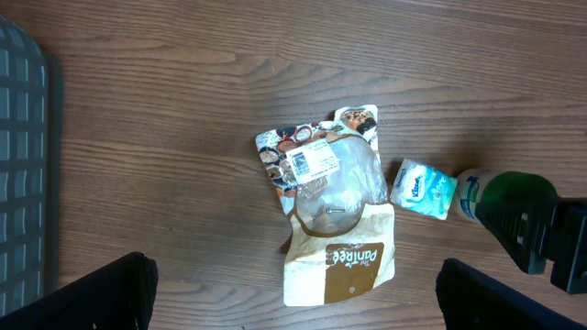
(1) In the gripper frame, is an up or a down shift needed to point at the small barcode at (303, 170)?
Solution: Down.
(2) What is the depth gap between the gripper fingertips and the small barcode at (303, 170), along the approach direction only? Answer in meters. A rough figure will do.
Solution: Roughly 0.21 meters.
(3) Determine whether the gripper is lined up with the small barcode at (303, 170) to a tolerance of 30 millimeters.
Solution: Nope.
